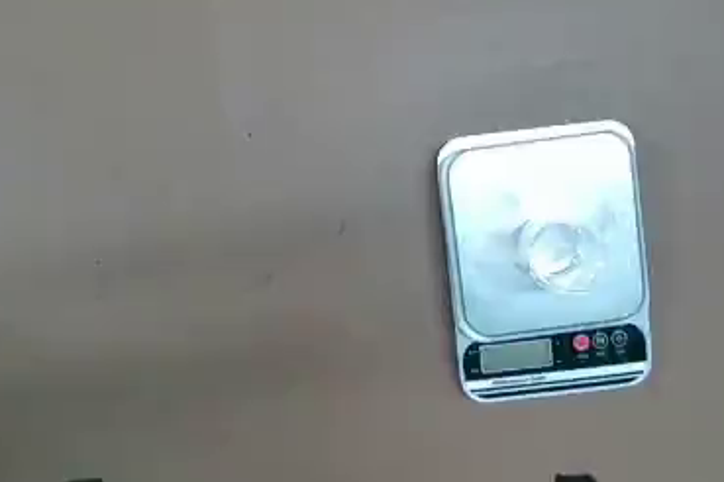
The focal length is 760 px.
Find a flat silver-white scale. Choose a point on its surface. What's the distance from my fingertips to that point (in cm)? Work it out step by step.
Where the fingertips would meet: at (337, 480), depth: about 15.6 cm
Flat silver-white scale: at (491, 289), depth: about 56.5 cm
Forward = object depth - fingertip depth = 56.5 - 15.6 = 40.9 cm
Right of the fingertips: about 9.2 cm
Down from the fingertips: about 0.0 cm
Total distance = sqrt(forward^2 + right^2 + down^2) = sqrt(40.9^2 + 9.2^2 + 0.0^2) = 41.9 cm
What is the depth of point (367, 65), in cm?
57.6
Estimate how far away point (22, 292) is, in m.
0.592
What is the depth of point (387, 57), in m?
0.576
